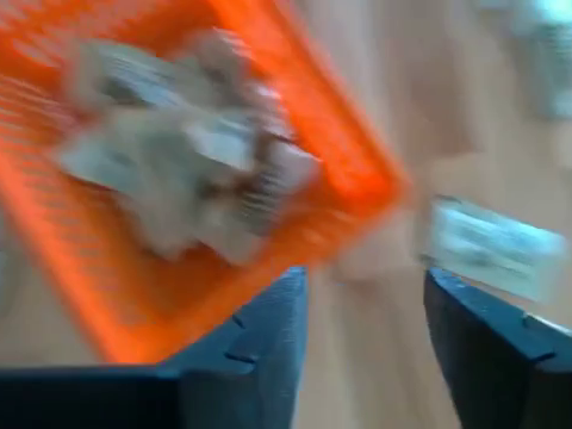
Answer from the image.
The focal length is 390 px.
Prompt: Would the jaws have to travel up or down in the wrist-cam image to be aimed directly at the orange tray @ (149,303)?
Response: down

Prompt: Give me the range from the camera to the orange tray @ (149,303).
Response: 15.2 cm

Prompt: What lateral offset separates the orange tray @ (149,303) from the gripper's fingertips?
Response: left by 8.3 cm

